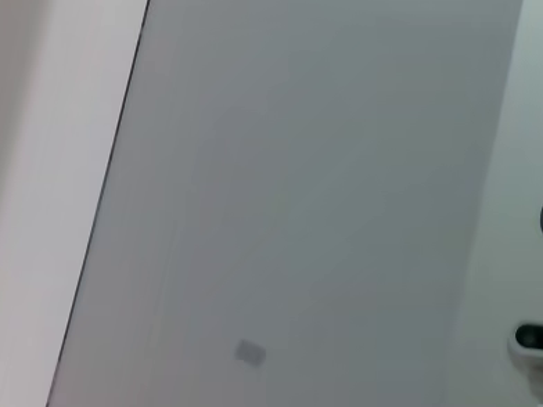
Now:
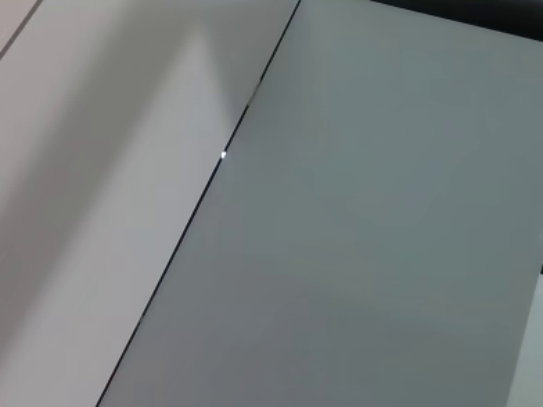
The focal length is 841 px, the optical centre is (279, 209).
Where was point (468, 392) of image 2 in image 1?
[467, 75]
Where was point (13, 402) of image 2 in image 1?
[35, 165]
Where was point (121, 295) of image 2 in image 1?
[109, 37]
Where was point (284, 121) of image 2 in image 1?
out of view
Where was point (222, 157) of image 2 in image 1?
out of view
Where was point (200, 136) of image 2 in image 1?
out of view
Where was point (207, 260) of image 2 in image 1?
out of view
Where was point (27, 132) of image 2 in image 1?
out of view
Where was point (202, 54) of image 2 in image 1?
out of view
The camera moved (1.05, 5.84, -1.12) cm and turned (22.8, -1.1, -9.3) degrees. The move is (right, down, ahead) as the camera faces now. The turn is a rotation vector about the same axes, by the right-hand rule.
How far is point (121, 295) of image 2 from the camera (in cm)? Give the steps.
Same point in image 1: (109, 37)
Lens distortion: small
With the camera's turn undone = (109, 37) rotated by (-22.8, 1.1, 9.3) degrees = (129, 351)
Parallax in y = 351 − 295 = 56 px
Pixels from centre = 351 − 209 = 142 px
Depth = (focal length × move down − pixels from centre × move ahead) / parallax = (841 × 5.84 − 142 × (-1.12)) / 56 = (4911.44 − (-159.04)) / 56 = 5070.48 / 56 = 90.5 cm
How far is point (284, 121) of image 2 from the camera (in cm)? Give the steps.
Same point in image 1: out of view, so can't triangulate
Depth by eye ≈ 108.0 cm
